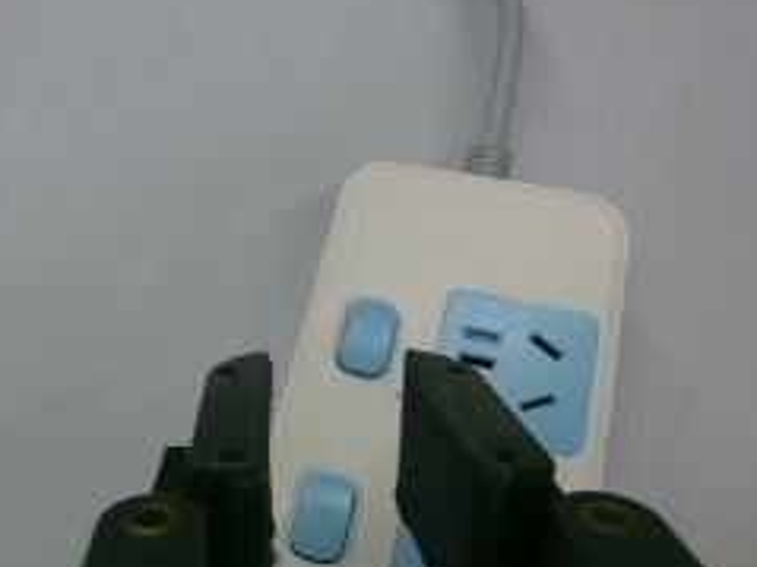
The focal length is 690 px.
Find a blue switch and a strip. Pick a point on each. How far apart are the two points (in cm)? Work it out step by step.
Blue switch: at (321, 514), depth: about 14.6 cm
Strip: at (473, 299), depth: about 16.1 cm
Difference in the image plane: about 5.9 cm
Depth difference = 16.1 - 14.6 = 1.5 cm
Total distance = sqrt(difference in the image plane^2 + depth difference^2) = sqrt(5.9^2 + 1.5^2) = 6.1 cm
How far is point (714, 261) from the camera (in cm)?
19.2
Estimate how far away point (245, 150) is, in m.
0.221
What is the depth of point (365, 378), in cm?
15.7
